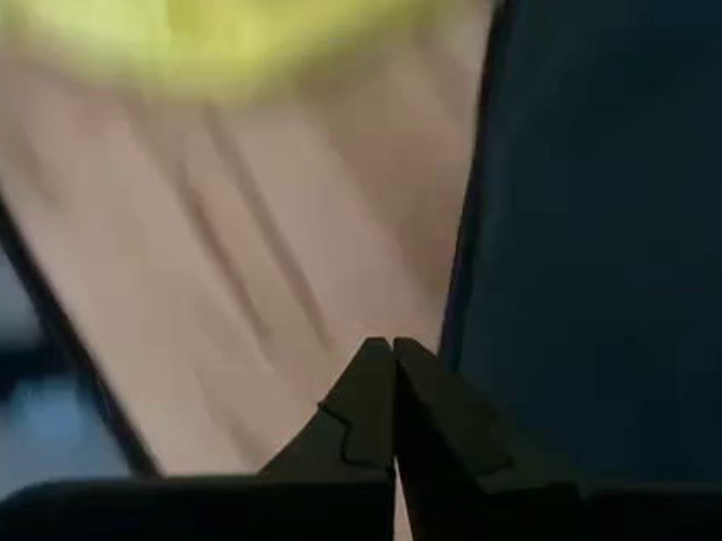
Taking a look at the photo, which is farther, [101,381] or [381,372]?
[101,381]

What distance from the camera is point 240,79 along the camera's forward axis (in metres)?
0.282

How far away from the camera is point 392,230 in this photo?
0.878 feet

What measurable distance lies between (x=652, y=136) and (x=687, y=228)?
4.4 centimetres

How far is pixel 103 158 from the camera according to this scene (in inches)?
11.95

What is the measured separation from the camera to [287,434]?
286 millimetres

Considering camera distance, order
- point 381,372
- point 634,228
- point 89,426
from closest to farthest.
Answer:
point 381,372, point 634,228, point 89,426

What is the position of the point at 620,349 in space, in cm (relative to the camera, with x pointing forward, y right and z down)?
(25.5, 12.1, 3.7)

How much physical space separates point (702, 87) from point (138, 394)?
322mm

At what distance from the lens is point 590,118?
0.246m

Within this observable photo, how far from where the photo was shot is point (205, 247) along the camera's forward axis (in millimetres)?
292

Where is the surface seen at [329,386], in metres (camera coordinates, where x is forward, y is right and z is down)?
(0.279, -0.016, 0.059)

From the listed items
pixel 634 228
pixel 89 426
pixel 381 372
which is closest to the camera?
pixel 381 372

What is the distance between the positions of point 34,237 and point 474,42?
27.1 cm

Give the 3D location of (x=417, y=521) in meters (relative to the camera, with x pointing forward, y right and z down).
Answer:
(0.091, 0.010, 0.042)

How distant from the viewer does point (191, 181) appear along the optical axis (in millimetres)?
292

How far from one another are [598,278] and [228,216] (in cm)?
18.6

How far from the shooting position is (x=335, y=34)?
0.269 meters

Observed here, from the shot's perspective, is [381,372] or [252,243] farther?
[252,243]

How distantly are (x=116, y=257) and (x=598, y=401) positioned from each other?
26.6cm

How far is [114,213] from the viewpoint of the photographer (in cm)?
30.5

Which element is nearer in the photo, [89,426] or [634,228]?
[634,228]

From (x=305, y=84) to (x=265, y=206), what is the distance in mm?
65
